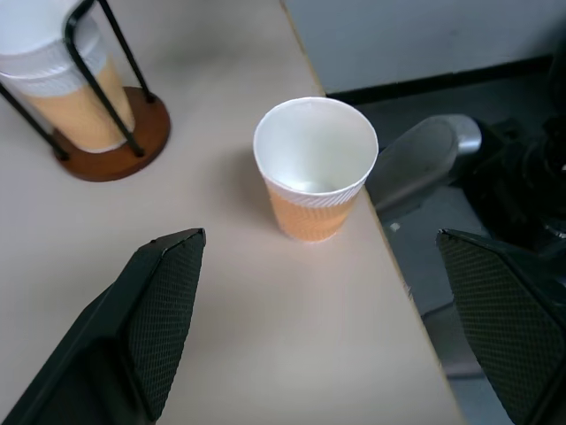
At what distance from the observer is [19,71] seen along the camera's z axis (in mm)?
208

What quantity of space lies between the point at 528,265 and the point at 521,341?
0.016 m

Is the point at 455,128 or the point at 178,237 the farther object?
the point at 455,128

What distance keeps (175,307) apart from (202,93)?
11.14 inches

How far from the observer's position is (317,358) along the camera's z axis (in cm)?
22.5

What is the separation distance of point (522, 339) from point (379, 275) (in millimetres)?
181

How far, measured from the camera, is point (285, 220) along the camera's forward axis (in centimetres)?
23.7

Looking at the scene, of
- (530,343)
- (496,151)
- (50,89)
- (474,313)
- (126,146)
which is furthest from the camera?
(496,151)

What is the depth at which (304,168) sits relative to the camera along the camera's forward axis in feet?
0.866

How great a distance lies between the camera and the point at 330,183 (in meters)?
0.280

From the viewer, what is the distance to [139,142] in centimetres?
29.4

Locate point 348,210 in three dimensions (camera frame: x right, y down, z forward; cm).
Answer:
(4.3, -0.2, 23.0)

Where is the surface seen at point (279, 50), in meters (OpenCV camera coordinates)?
(-0.003, -0.165, 0.350)

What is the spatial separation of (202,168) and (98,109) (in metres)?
0.086

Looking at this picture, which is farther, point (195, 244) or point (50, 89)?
point (50, 89)

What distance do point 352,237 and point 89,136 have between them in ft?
0.709

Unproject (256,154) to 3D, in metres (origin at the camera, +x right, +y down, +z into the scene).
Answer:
(-0.015, -0.034, 0.198)

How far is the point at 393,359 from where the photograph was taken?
0.737 feet

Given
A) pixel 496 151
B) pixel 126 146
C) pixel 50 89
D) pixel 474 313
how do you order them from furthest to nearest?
pixel 496 151 → pixel 126 146 → pixel 50 89 → pixel 474 313

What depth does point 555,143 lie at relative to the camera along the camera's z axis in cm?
32.1

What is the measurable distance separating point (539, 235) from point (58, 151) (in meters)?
0.460

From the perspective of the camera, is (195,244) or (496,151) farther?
(496,151)

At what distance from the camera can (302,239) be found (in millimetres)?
256
